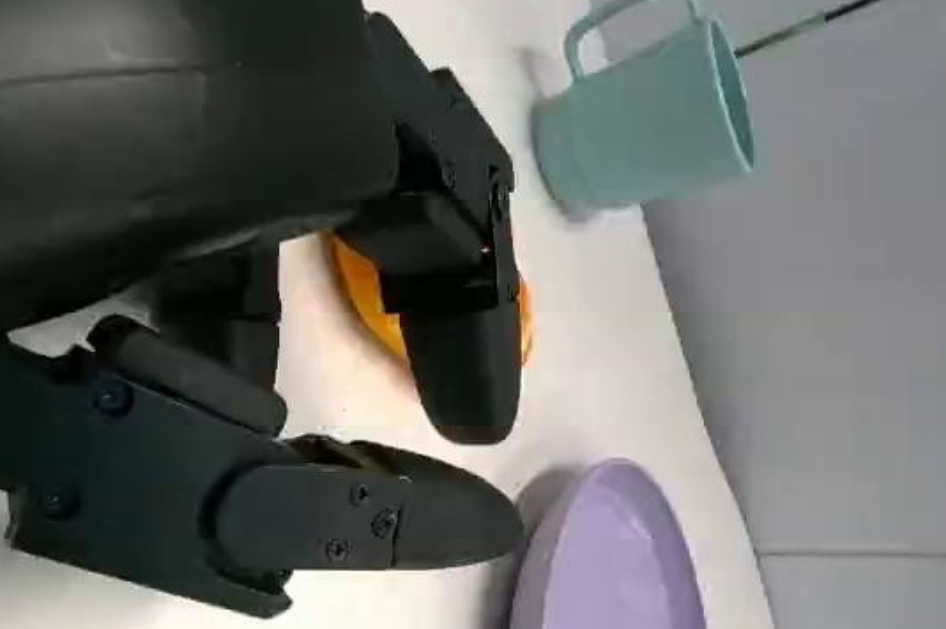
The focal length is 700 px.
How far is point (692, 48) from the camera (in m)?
0.30
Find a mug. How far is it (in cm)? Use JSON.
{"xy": [644, 129], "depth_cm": 32.4}
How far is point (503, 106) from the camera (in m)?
0.35
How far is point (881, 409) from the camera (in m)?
0.49
